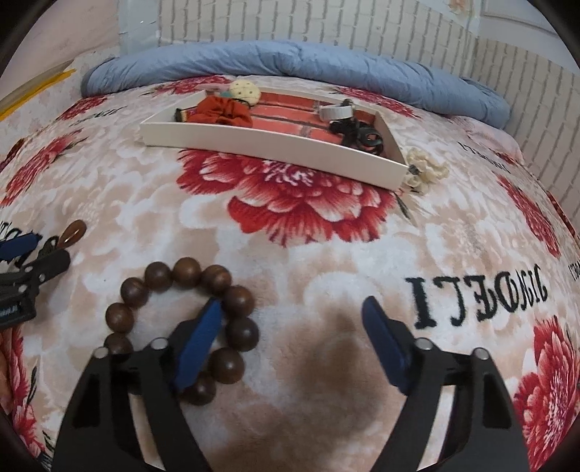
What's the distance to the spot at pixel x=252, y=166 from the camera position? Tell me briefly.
22.4 cm, roughly.

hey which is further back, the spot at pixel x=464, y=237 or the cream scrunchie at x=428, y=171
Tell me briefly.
The cream scrunchie at x=428, y=171.

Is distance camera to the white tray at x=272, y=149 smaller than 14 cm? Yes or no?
no

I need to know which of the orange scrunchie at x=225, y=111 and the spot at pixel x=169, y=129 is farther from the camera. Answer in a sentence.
The farther one is the orange scrunchie at x=225, y=111.

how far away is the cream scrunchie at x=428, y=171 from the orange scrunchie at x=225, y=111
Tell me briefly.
approx 27.1 cm

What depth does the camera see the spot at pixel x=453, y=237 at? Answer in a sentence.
I'd estimate 19.2 cm.

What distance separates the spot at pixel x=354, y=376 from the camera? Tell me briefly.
Around 10.2 cm.

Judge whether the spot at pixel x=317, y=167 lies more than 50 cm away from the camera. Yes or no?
no

